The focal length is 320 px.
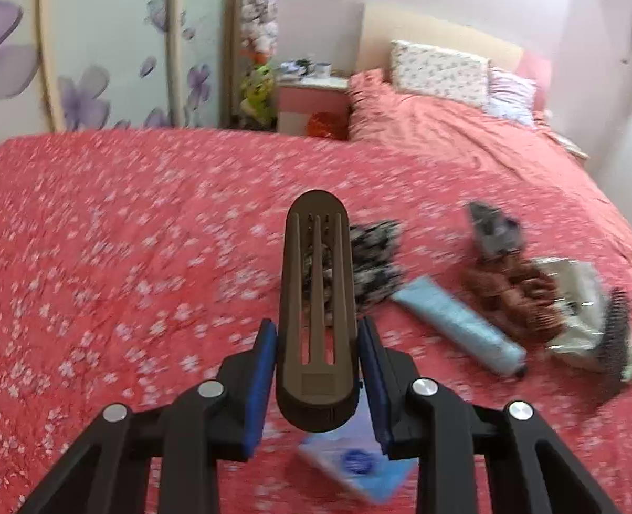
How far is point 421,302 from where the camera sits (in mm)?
232

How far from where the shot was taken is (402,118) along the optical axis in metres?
1.34

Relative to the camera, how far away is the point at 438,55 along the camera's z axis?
5.376 ft

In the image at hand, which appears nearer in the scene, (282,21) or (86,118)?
(86,118)

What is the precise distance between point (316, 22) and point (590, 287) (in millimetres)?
2194

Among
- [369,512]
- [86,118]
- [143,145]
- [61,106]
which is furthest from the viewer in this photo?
[86,118]

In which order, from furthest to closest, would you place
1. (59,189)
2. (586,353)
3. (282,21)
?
1. (282,21)
2. (59,189)
3. (586,353)

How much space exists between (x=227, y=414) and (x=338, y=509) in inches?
4.62

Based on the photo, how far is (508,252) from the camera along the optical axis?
0.25 metres

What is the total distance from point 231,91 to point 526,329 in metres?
2.32

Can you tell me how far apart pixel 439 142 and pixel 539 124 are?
1.32 metres

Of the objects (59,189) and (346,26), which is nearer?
(59,189)

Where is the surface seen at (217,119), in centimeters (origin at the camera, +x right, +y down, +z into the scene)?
(-66.3, -91.8, 196.2)

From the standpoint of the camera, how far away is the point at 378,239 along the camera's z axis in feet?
0.68

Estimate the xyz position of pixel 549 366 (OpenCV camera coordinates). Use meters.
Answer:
(0.191, 0.091, 0.204)

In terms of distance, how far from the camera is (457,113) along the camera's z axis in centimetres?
158.5

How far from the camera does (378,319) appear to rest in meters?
0.23

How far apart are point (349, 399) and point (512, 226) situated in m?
0.25

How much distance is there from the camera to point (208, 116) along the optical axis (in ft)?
5.89

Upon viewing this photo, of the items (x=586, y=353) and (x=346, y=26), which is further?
(x=346, y=26)

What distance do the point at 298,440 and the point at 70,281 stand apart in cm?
22.2

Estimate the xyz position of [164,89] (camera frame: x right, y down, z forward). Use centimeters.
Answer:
(-70.5, -77.0, 123.3)

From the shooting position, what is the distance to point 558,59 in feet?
5.31
